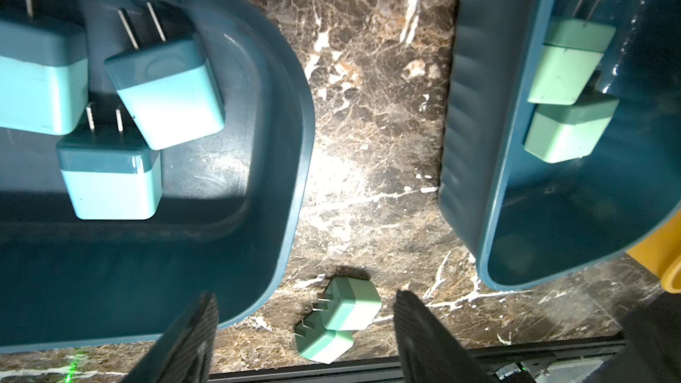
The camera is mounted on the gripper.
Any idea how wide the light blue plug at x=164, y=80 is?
0.042 meters
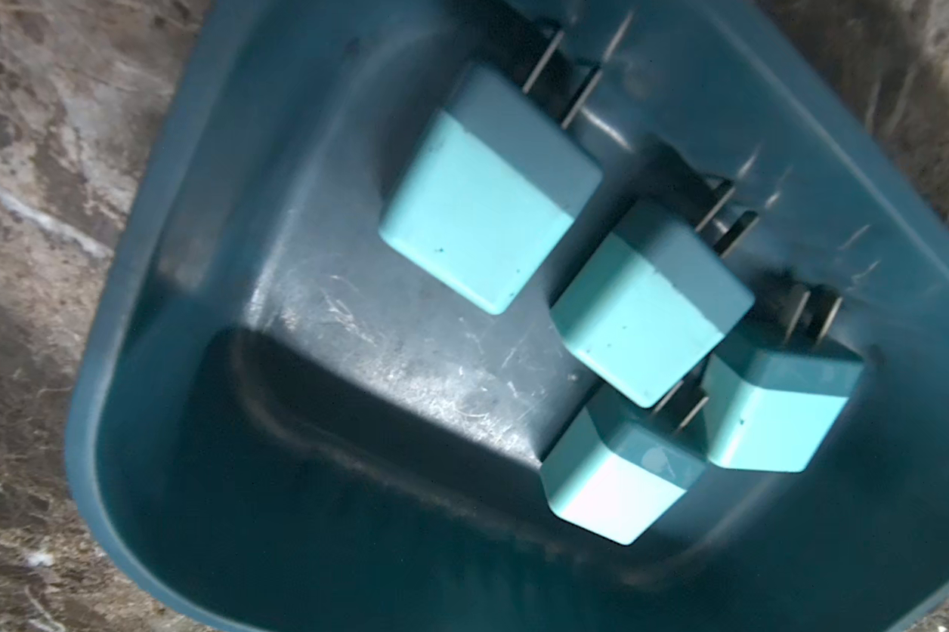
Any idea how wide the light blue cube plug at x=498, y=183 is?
0.040 meters
